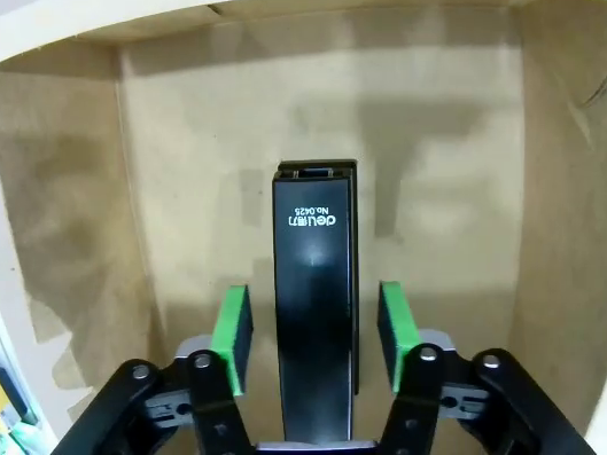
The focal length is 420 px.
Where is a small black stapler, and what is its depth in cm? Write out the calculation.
Position in the image: (314, 283)
Edge pixels: (275, 302), (358, 300)
Span in pixels = √((358 − 275)² + (302 − 300)²) = 83 px
Real span ≈ 2.6 cm
Depth = focal length × real span ÷ span in pixels = 420 × 2.6 ÷ 83 = 13.2 cm
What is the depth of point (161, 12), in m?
0.085
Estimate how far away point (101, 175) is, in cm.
15.8
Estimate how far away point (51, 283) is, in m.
0.121
